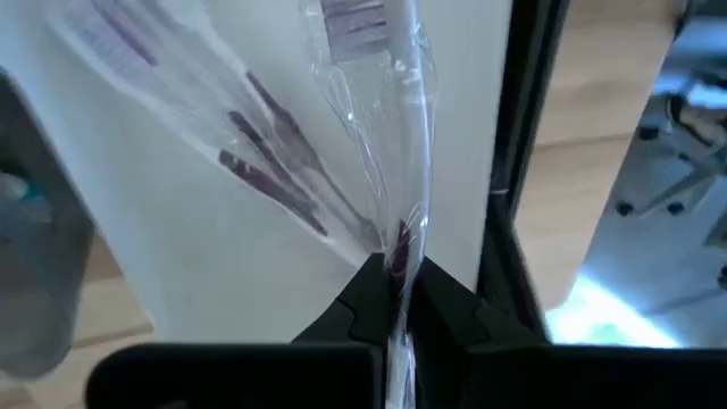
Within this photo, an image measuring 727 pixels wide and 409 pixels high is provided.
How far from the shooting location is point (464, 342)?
0.06 m

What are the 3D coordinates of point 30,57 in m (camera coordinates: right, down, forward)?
(-0.113, -0.050, 0.123)

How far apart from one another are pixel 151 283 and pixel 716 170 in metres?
2.10

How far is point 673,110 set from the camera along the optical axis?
1.49 meters

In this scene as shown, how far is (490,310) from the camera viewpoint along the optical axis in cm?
7.0

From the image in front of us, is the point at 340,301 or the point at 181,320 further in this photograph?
the point at 181,320

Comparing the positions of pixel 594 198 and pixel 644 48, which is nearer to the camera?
pixel 644 48

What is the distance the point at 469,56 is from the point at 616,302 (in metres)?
2.67

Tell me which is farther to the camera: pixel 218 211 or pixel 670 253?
pixel 670 253

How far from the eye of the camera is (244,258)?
0.633ft

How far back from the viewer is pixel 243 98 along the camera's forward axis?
6.12 inches

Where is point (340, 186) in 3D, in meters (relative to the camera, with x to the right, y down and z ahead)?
(-0.012, -0.009, 0.184)

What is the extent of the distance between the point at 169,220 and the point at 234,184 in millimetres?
36

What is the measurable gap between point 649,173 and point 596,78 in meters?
1.86

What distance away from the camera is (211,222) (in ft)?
0.58

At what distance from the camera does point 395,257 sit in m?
0.10

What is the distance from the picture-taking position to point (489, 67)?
0.386 feet

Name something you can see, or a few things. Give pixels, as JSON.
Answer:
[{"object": "clear-wrapped toothbrush", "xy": [381, 92]}]
